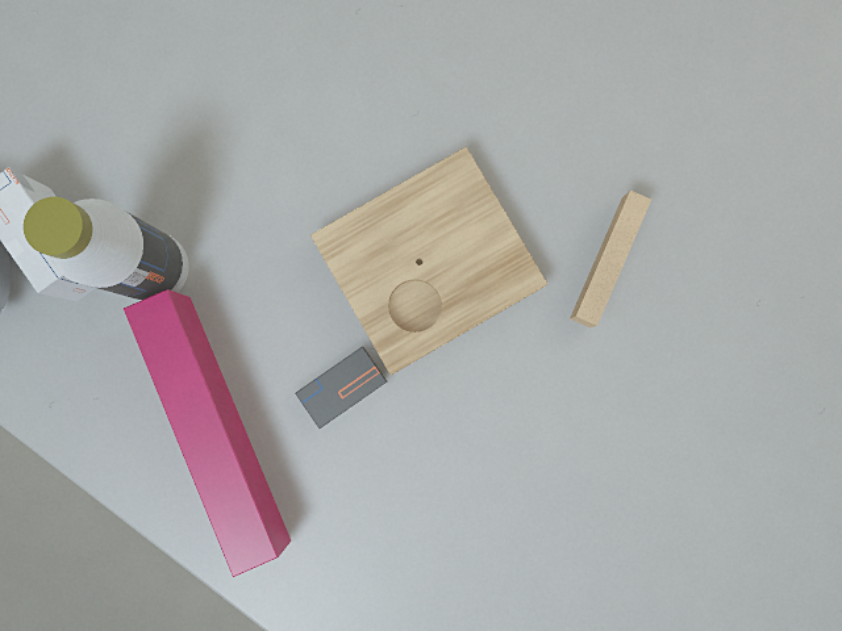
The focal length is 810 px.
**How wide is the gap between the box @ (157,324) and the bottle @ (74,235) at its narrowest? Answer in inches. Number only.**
0.2

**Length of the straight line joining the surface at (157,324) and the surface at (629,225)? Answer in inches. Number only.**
12.4

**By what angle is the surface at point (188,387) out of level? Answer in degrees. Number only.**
0

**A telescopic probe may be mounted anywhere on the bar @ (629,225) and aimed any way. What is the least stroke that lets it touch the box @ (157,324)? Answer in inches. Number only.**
9.3

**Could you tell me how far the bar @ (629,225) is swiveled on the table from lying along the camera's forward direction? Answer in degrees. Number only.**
24

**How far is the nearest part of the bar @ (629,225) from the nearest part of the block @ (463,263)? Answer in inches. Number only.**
1.0

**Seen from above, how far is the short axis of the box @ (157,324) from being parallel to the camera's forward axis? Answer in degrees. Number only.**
67

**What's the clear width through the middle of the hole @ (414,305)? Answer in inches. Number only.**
1.4

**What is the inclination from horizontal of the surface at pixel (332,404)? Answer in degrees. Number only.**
0

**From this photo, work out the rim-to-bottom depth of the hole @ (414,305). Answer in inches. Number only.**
0.4

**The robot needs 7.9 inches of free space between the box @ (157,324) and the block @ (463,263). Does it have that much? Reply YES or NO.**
NO

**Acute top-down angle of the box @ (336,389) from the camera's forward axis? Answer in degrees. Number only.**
55

